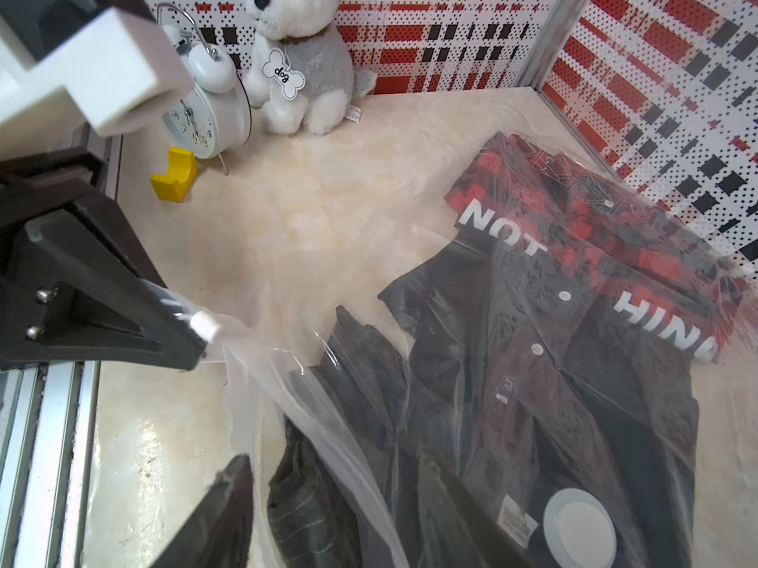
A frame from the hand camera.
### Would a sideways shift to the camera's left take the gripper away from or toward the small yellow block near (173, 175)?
toward

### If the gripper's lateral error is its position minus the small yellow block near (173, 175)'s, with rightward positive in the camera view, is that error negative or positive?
positive

